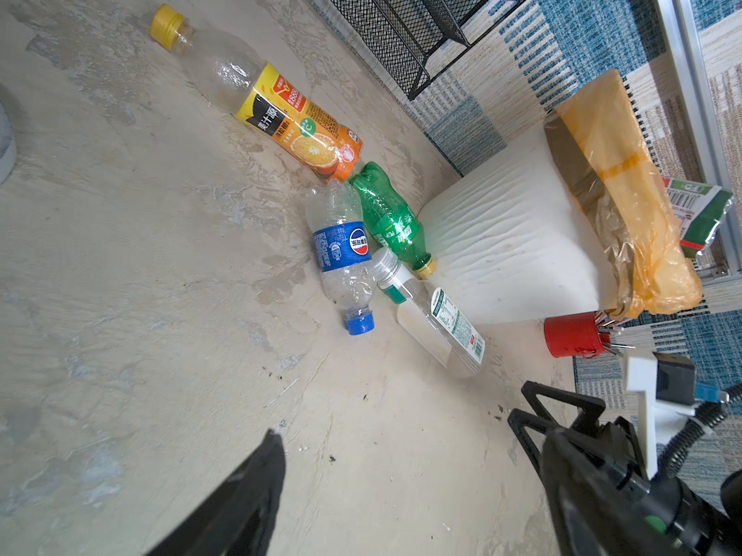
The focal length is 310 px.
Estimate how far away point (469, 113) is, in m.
0.588
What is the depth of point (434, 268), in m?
0.445
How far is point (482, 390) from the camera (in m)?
0.514
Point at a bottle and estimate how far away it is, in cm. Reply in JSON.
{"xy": [233, 78], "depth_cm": 29.0}
